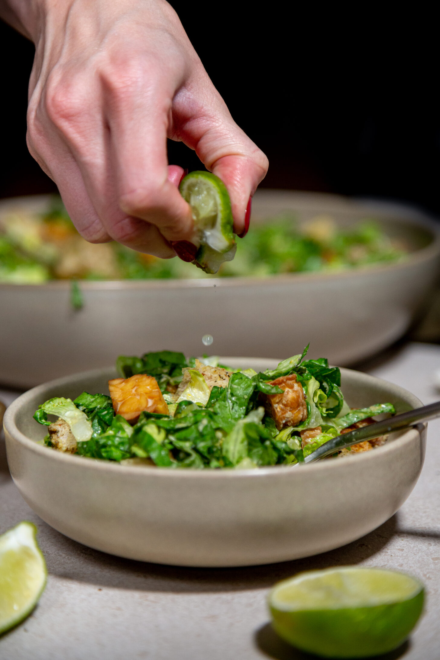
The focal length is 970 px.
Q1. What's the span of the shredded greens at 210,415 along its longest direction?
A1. 149 mm

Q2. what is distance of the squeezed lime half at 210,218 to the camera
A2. 379 mm

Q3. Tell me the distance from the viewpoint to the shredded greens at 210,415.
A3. 385 mm

